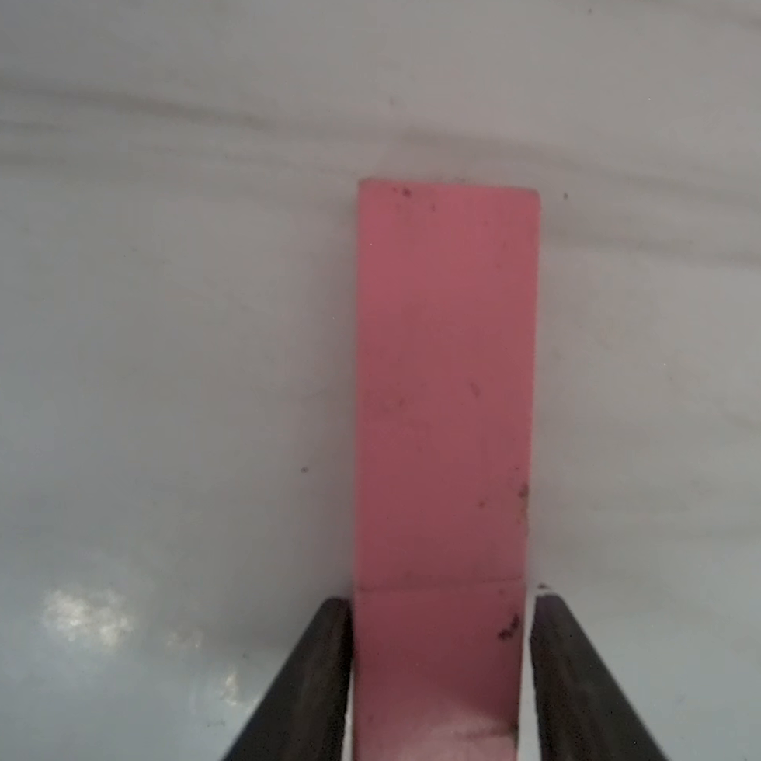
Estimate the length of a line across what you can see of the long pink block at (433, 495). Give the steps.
Physical span: about 2.7 cm
Edges: (355, 494), (528, 498)
Span in pixels = sqrt((528 - 355)^2 + (498 - 494)^2) = 173 px
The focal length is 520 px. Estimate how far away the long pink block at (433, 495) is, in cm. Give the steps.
Distance = focal length * physical span / span in pixels = 520 * 2.7 / 173 = 8.1 cm
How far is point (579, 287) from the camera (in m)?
0.099
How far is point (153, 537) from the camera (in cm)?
9.0
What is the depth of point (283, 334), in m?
0.091
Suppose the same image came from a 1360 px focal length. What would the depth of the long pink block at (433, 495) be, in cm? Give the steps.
Distance = focal length * physical span / span in pixels = 1360 * 2.7 / 173 = 21.2 cm
